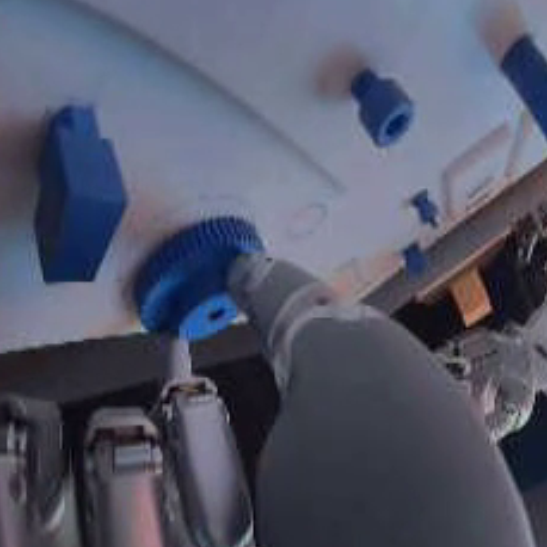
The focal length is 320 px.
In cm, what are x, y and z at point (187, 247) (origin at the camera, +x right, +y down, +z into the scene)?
(-3.1, -0.8, 11.8)

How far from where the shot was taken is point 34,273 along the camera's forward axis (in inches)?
3.54

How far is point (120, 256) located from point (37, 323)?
42mm

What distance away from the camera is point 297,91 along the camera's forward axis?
8.0cm

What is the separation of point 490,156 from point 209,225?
0.184 metres

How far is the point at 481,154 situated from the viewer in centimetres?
18.2

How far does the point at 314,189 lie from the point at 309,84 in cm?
6.3

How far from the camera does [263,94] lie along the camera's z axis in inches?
2.98

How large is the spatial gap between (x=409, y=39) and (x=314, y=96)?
3.1 centimetres

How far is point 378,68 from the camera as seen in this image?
85 mm

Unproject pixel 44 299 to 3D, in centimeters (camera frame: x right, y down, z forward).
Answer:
(-8.3, 0.3, 10.1)

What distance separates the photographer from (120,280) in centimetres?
11.9

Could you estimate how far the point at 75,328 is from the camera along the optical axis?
12.5 cm

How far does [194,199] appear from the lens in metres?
0.109

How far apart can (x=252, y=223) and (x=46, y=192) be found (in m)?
0.090

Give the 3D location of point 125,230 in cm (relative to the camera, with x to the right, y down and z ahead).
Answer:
(-4.8, -1.3, 10.1)

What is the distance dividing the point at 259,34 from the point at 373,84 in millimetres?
33

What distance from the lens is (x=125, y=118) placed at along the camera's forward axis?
2.86 inches
